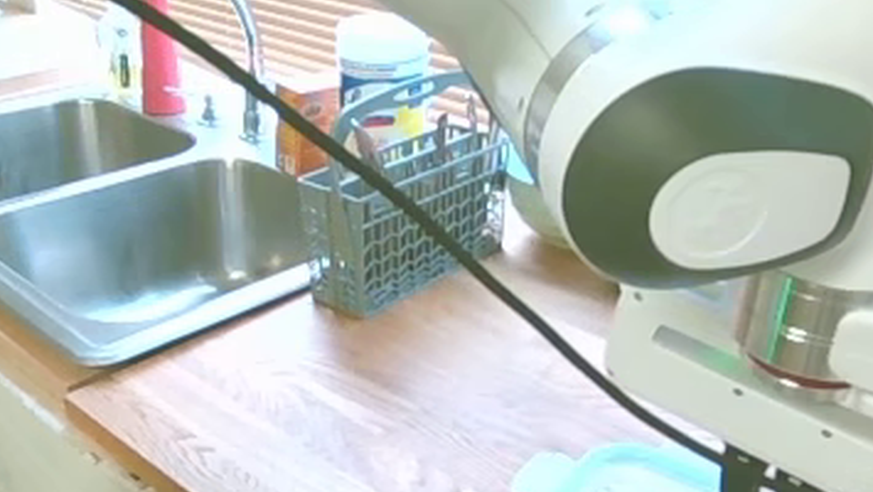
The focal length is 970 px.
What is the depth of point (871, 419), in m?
0.423
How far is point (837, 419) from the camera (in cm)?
43.3
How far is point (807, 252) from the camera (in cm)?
34.1
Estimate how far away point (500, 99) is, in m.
0.401
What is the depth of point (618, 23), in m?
0.337
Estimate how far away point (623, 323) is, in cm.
49.5
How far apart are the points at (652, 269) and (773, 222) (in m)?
0.043
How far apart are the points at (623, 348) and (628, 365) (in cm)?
1.0
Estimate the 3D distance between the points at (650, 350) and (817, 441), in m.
0.092
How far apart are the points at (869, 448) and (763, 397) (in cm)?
5.1
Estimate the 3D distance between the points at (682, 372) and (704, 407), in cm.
2.0
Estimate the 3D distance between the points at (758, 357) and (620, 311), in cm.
8.2
